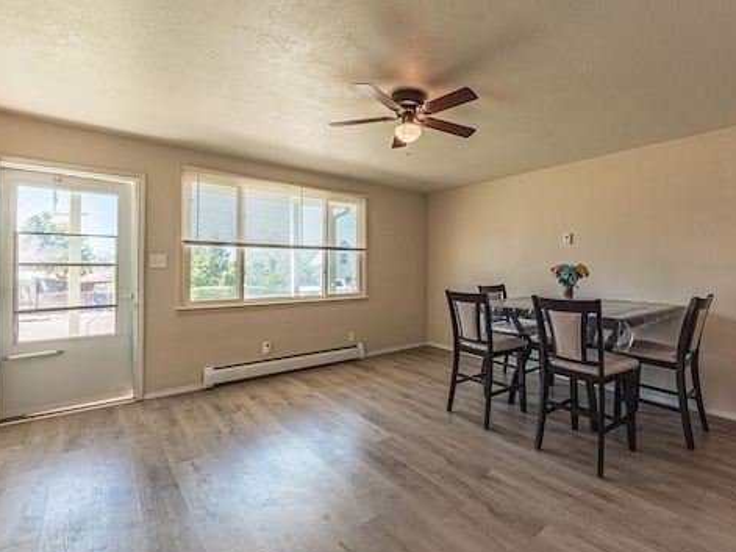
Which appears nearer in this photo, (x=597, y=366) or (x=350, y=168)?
(x=597, y=366)

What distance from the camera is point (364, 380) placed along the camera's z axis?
423 centimetres

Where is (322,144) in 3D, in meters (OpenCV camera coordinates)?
(-0.40, -1.27, 3.66)

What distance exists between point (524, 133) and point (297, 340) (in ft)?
11.2

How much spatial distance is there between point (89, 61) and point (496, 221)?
13.6 feet

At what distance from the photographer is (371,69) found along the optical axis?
220 cm

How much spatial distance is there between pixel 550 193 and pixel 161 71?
12.4 feet

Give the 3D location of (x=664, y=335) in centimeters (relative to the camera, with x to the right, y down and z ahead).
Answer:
(274, 54, 316)

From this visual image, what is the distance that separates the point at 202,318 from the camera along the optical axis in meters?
4.18

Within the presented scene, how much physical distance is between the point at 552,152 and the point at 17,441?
4.97 metres

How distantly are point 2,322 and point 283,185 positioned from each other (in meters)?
2.64

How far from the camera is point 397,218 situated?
5604mm

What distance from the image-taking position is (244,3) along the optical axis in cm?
173

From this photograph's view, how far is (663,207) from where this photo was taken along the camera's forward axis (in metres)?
3.15

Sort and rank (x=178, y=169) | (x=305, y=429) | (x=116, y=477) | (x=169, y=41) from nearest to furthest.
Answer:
(x=169, y=41)
(x=116, y=477)
(x=305, y=429)
(x=178, y=169)

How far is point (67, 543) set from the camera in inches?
77.9

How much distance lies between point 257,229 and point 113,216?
1.27 m

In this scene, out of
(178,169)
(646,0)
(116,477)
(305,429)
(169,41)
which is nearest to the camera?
(646,0)

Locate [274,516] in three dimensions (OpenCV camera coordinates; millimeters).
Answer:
(-444, 1199, 2053)

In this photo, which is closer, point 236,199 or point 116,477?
point 116,477

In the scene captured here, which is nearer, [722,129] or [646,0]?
[646,0]

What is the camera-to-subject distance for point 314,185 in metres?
4.80

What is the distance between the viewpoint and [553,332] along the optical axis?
2449mm
